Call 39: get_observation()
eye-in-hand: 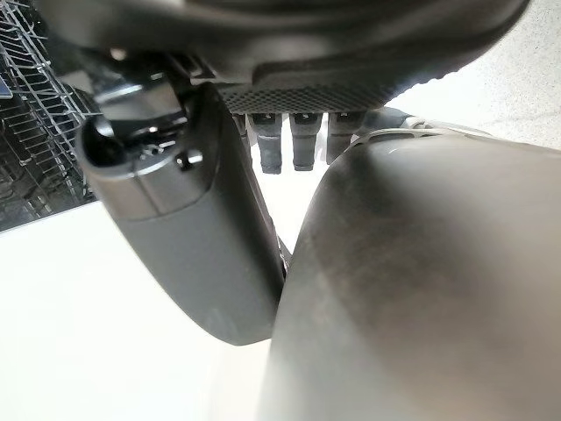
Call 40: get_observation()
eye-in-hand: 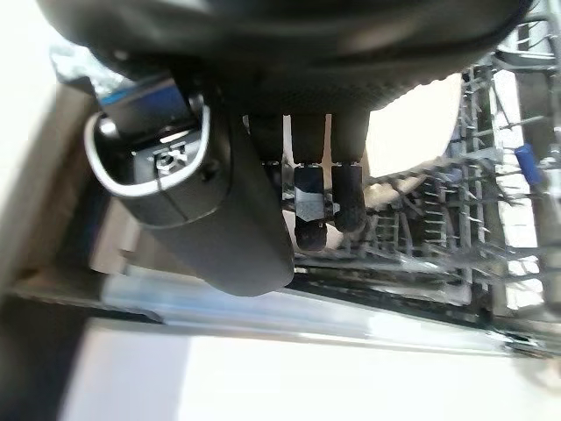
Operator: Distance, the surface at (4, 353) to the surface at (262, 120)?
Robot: around 12.1 centimeters
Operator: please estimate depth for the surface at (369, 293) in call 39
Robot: around 6.8 centimeters
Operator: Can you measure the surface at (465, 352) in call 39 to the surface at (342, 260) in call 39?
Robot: around 3.5 centimeters
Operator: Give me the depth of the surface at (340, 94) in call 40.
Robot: around 6.6 centimeters
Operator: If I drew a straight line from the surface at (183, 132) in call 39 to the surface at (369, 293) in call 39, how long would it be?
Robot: around 5.8 centimeters
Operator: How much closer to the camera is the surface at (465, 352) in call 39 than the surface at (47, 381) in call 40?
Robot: 3.8 centimeters
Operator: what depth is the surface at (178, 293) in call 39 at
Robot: around 7.0 centimeters
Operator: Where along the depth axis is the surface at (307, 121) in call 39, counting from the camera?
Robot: around 14.1 centimeters
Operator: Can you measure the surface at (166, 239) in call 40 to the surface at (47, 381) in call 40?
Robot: around 7.8 centimeters
